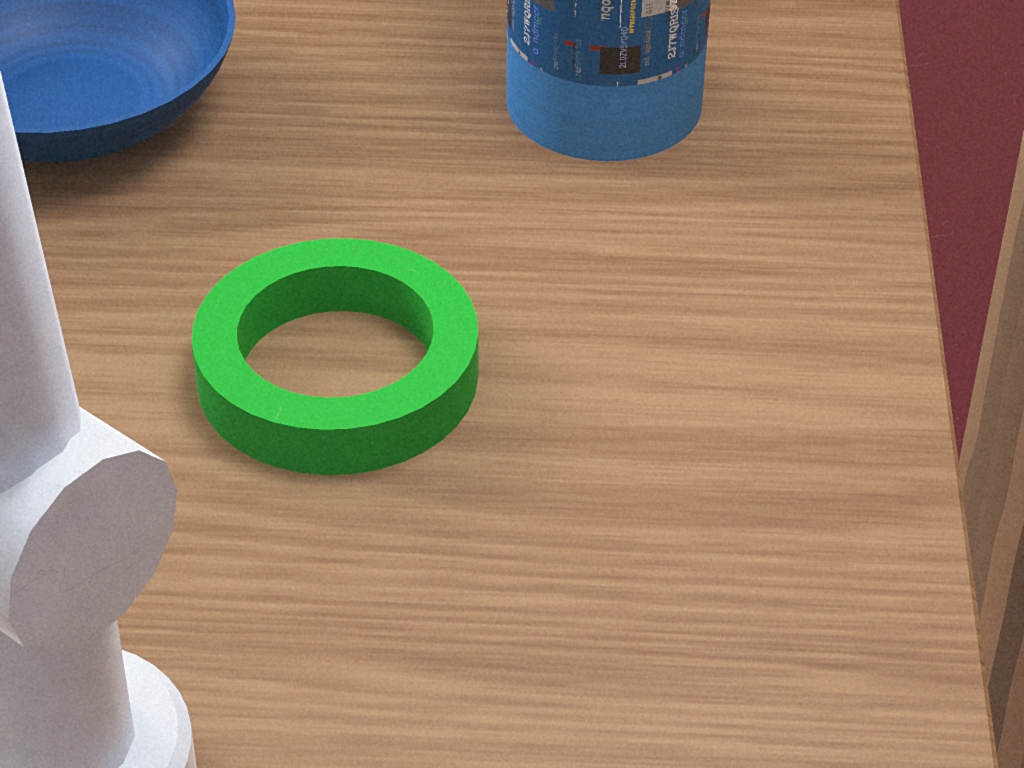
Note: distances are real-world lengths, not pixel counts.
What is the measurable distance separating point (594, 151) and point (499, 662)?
28.7 centimetres

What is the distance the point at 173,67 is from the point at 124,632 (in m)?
0.33

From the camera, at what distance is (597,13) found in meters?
0.99

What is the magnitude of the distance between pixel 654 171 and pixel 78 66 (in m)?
0.27

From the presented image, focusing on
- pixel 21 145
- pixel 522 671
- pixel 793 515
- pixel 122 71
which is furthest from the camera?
pixel 122 71

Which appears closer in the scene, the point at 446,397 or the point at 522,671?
the point at 522,671

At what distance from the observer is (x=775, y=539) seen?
2.874ft

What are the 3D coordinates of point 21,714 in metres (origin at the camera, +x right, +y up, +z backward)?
(-0.147, -0.099, -0.717)

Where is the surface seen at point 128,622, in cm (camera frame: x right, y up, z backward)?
(-13.6, -8.4, -84.4)

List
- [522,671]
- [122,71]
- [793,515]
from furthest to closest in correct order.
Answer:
1. [122,71]
2. [793,515]
3. [522,671]

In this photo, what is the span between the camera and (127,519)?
67.7cm

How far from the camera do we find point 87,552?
668mm

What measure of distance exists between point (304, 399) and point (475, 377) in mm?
72

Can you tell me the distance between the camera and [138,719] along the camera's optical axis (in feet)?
2.52

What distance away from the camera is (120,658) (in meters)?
0.73

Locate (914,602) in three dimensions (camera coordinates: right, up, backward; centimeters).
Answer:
(14.4, -7.8, -85.4)

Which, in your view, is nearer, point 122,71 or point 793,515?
point 793,515

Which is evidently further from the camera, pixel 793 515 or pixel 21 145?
pixel 21 145

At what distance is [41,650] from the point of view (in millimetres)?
672

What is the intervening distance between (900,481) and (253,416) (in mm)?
244

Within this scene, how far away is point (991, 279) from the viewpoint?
7.845ft

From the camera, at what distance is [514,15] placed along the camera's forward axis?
1020 millimetres

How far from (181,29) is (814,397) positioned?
346 millimetres
